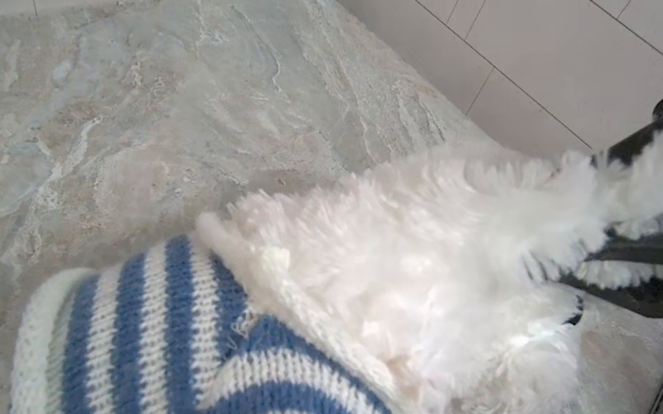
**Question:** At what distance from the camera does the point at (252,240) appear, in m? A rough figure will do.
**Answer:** approximately 0.13 m

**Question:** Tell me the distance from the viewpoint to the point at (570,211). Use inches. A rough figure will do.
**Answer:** approximately 5 in

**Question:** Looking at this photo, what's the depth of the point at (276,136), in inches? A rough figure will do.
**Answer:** approximately 21 in

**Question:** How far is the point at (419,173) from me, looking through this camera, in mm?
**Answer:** approximately 143 mm

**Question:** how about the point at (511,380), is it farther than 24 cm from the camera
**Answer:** nope

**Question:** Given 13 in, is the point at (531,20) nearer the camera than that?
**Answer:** nope

